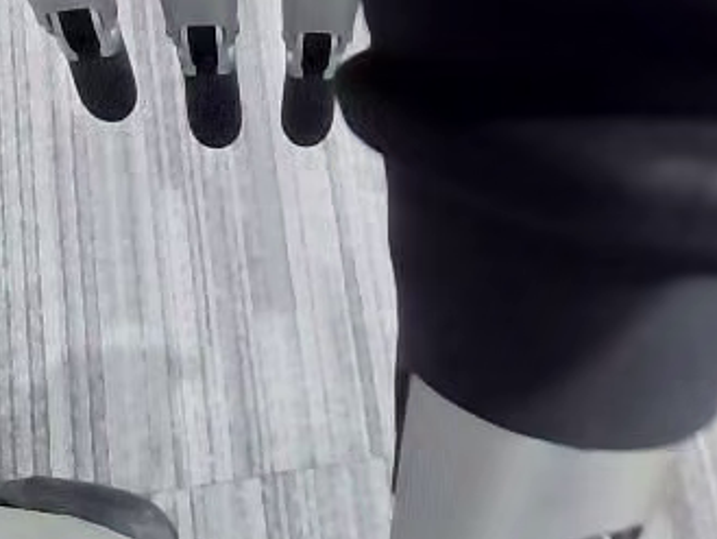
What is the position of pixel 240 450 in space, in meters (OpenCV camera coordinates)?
(-0.074, 0.111, 0.415)

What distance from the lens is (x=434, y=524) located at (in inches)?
3.22

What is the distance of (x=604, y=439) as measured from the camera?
0.227ft

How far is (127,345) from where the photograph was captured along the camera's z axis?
1.299 feet

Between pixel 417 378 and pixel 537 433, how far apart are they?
0.047 ft

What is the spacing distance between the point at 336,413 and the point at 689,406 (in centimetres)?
39.0

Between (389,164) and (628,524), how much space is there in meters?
0.050

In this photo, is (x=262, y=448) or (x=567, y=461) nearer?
(x=567, y=461)

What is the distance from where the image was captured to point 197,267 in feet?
1.388

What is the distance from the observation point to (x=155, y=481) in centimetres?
39.0

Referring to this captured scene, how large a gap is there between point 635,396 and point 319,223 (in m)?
0.407

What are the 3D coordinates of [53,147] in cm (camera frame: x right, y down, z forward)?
(-18.9, -7.6, 39.8)

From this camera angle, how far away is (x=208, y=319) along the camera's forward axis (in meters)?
0.420

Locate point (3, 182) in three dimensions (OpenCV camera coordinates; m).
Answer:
(-0.211, -0.052, 0.381)

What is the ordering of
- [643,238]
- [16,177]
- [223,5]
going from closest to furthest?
1. [643,238]
2. [223,5]
3. [16,177]

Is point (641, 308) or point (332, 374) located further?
point (332, 374)

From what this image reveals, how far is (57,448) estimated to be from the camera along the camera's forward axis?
37.0 cm

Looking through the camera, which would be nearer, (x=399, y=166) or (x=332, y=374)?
(x=399, y=166)

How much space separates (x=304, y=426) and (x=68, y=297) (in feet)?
0.550

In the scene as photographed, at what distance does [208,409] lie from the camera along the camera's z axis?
1.345 feet

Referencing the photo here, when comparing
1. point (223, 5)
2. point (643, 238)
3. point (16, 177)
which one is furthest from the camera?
point (16, 177)

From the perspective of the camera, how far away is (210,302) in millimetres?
423

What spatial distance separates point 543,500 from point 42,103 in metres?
0.411
